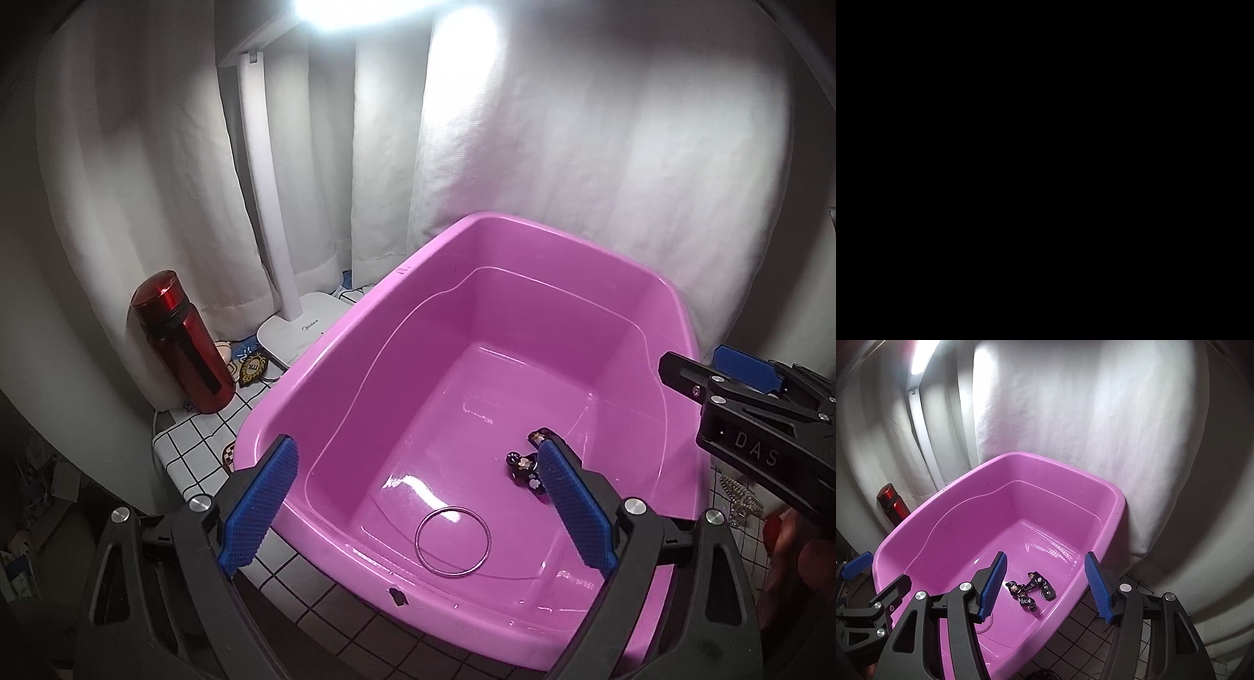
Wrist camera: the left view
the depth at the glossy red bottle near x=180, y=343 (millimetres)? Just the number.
277
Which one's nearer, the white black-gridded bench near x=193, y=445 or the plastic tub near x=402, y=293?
plastic tub
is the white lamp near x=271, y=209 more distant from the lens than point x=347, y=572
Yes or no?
Yes.
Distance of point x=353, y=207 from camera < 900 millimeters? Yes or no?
Yes.
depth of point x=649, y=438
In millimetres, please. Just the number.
209
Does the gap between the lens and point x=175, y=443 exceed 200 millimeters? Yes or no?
Yes.
